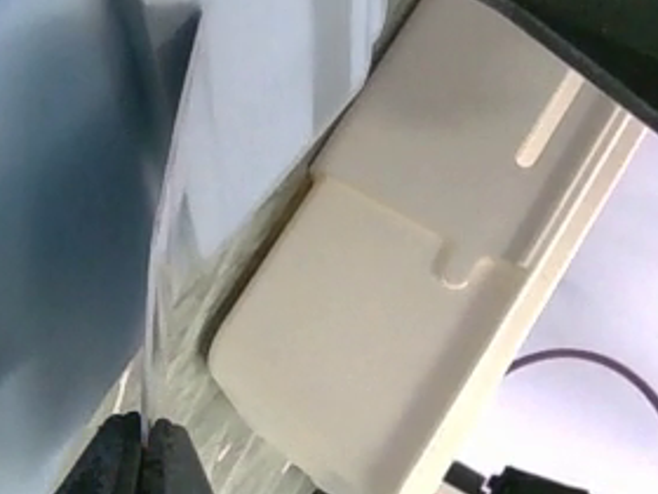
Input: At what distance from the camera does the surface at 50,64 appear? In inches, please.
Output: 5
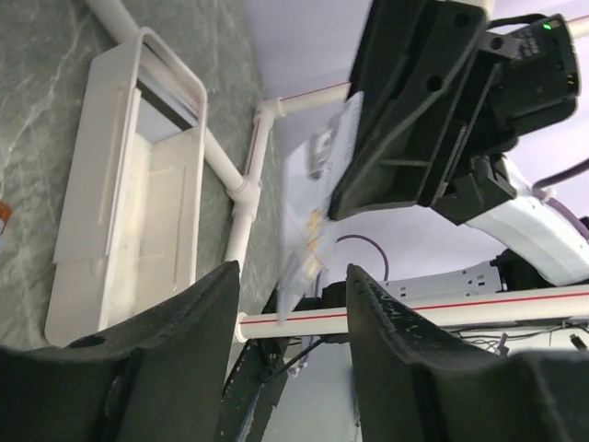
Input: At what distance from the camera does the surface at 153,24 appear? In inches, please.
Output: 18
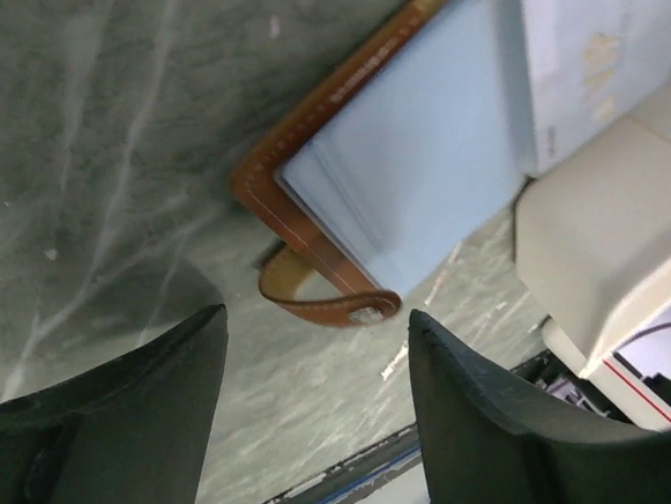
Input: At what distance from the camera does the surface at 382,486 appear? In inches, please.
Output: 19
